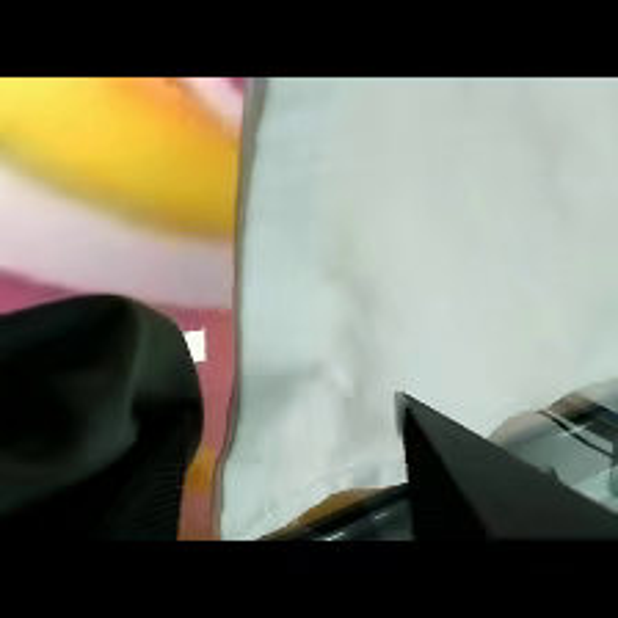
pixel [591, 462] depth value - 0.373m
pixel [597, 442]–pixel [608, 478] distance - 0.034m
distance from pixel [597, 409] to pixel [591, 462] - 0.040m
pixel [597, 442] z-depth - 0.366m
pixel [597, 409] camera range - 0.352m
sensor-to-pixel [608, 478] distance - 0.384m
